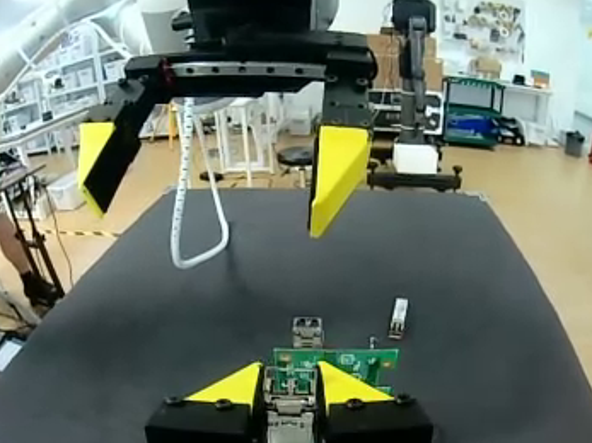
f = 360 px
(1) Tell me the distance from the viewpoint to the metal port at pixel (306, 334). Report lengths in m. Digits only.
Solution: 0.17
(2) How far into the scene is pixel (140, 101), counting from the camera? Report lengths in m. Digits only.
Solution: 0.16
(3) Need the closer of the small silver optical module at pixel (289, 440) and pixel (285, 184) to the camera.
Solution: small silver optical module at pixel (289, 440)
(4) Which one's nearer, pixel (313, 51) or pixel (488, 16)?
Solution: pixel (313, 51)
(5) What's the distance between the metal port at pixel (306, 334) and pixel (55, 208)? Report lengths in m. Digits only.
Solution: 3.21
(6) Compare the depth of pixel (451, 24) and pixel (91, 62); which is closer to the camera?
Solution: pixel (451, 24)
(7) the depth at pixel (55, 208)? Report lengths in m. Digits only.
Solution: 2.61
